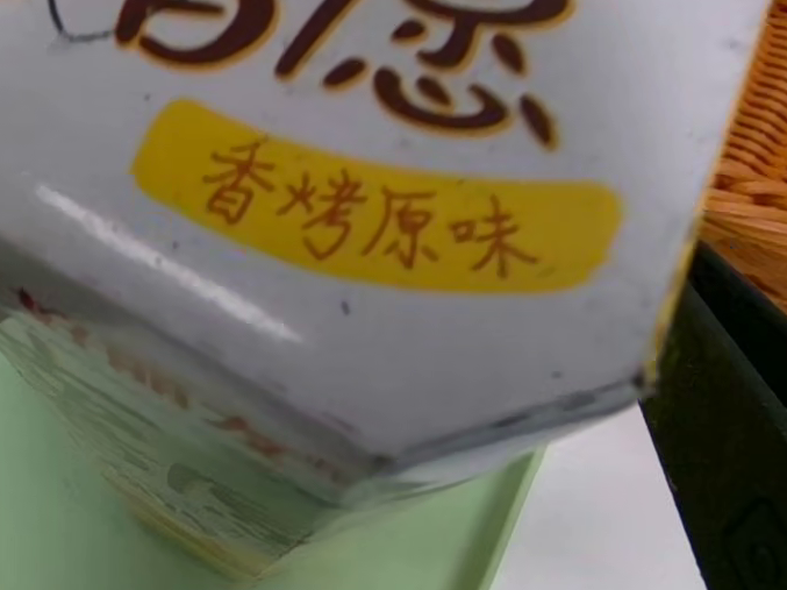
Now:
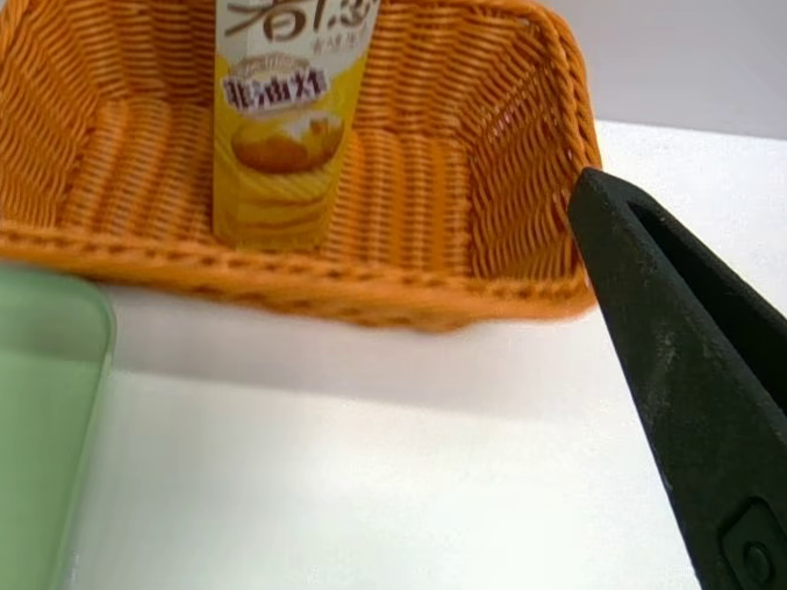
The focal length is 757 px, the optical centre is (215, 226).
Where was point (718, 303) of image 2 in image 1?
on the gripper
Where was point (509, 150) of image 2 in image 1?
out of view
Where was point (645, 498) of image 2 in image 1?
out of view
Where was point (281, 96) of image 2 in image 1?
out of view
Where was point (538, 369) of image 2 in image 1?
out of view
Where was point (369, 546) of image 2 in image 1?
out of view
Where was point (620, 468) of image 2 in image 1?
out of view
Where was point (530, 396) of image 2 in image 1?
out of view
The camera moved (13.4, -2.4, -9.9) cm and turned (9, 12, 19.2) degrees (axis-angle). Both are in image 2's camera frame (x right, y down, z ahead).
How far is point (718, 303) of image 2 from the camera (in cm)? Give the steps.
In image 1: it moves with the camera, so can't triangulate
Estimated depth ≈ 9.1 cm
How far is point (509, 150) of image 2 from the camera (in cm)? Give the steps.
In image 1: out of view, so can't triangulate
Estimated depth ≈ 40.1 cm
